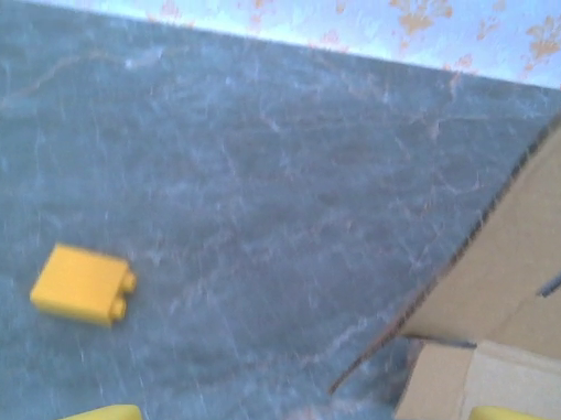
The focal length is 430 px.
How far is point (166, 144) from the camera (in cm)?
29.2
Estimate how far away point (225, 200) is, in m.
0.282
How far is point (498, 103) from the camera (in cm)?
40.4
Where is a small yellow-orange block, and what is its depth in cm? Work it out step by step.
Location: (82, 284)
Edge pixels: (39, 274), (125, 295)
Size in pixels = √((125 − 39)² + (295 − 274)²) = 89 px
Real size ≈ 4.2 cm
Depth = focal length × real size ÷ size in pixels = 430 × 4.2 ÷ 89 = 20.3 cm
